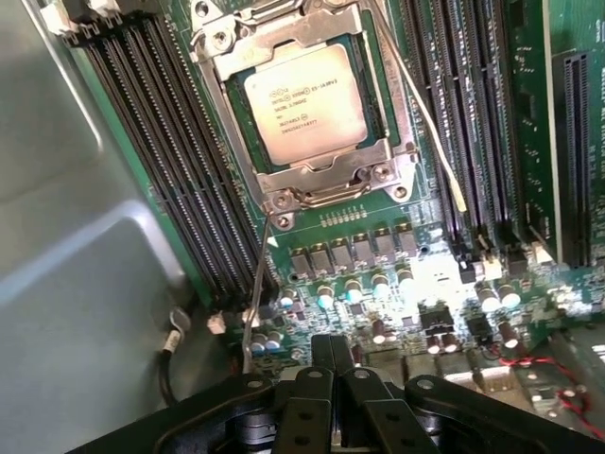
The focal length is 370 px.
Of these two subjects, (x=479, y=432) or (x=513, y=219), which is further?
(x=513, y=219)

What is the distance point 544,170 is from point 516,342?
0.317 ft

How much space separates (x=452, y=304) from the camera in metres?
0.191

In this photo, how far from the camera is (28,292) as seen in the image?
0.120 m

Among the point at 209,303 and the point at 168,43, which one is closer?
the point at 168,43

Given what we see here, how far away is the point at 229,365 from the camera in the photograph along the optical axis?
22.4cm

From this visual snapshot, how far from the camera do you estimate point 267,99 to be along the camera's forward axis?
150 mm

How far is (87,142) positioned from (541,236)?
0.643 feet

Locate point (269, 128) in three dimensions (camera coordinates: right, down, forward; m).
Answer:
(-0.013, -0.043, 0.155)

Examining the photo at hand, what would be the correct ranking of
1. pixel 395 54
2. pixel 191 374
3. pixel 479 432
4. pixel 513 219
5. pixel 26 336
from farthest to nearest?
pixel 191 374 → pixel 513 219 → pixel 395 54 → pixel 26 336 → pixel 479 432

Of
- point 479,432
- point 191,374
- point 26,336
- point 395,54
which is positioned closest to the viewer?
point 479,432

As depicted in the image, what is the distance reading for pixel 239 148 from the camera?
0.551 feet

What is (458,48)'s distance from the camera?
0.137 m

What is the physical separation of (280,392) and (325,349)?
30mm

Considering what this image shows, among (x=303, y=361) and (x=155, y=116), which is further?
(x=303, y=361)

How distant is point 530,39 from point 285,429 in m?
0.133

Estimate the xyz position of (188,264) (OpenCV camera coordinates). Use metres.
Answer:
(-0.061, 0.018, 0.201)

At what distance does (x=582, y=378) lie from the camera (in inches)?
6.79

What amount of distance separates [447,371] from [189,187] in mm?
163

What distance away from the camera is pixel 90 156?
0.161 meters

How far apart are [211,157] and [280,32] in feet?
0.200

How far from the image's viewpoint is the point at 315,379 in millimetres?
103

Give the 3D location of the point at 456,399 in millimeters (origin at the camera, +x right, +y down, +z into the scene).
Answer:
(38, 42, 92)
